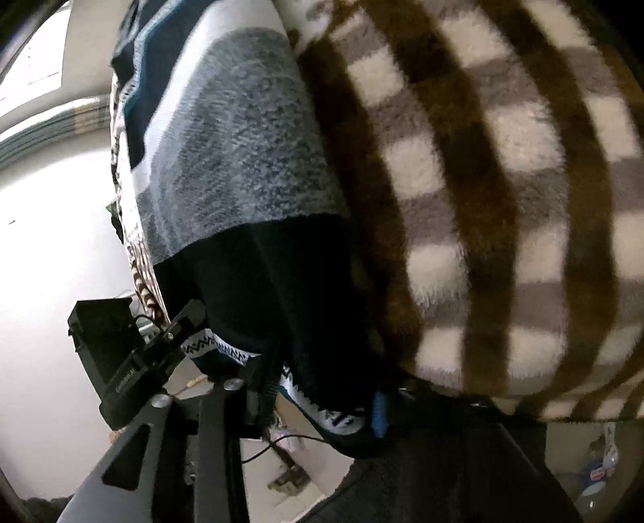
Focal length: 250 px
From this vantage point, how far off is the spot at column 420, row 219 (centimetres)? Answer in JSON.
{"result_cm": 8.0}
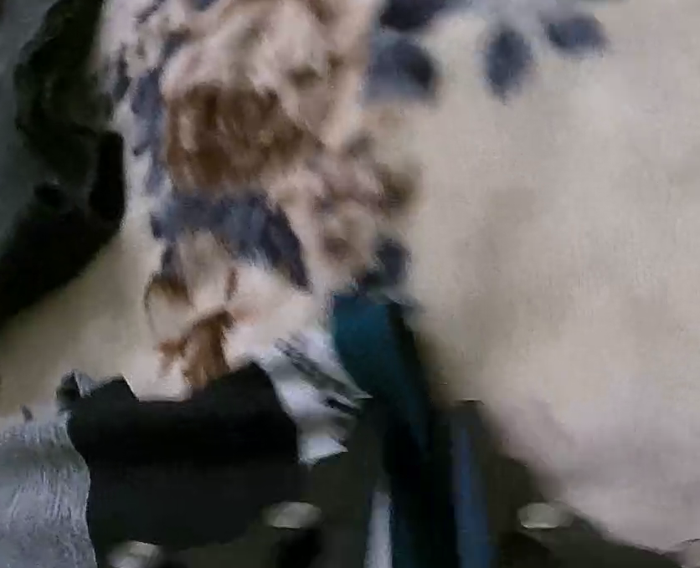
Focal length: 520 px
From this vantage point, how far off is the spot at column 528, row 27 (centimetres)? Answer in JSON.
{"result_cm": 12.6}
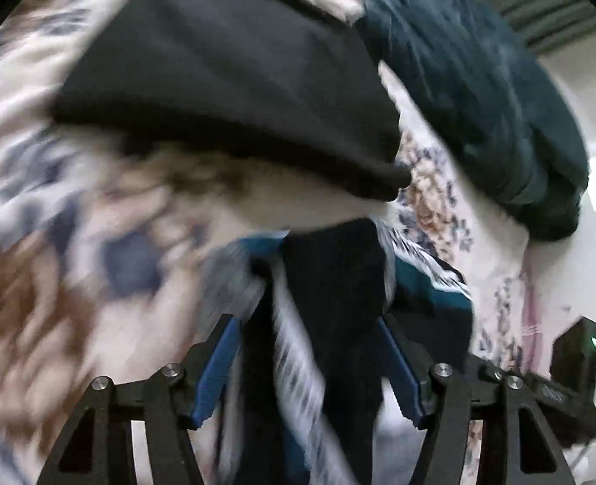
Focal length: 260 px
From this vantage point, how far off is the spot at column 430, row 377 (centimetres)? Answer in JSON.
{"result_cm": 6.6}
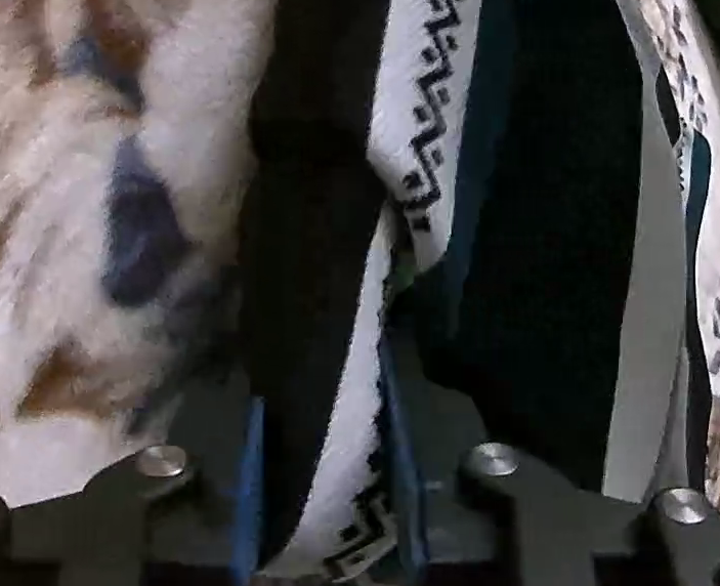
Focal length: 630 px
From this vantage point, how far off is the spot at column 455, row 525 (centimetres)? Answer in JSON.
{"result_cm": 7.8}
